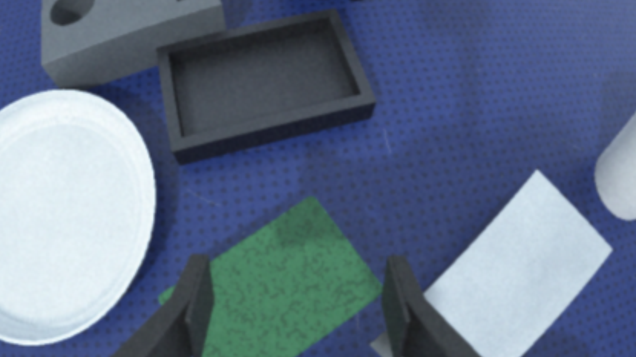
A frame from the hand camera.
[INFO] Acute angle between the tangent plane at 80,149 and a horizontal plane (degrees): 0
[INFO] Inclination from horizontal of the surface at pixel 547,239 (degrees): 19
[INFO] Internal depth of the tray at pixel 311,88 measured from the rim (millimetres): 16
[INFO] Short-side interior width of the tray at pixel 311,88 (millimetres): 71
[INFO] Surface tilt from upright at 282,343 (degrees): 90
